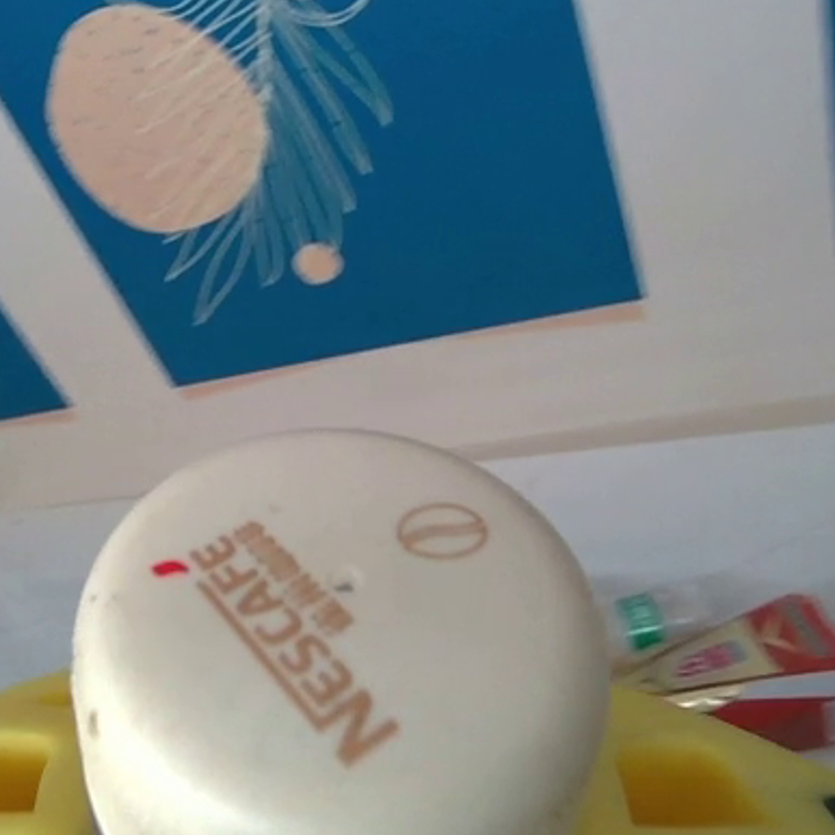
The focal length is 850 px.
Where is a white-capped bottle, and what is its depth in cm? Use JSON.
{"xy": [340, 645], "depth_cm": 5.9}
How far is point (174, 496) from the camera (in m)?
0.072
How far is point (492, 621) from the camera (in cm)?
6.0
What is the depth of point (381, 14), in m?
0.528
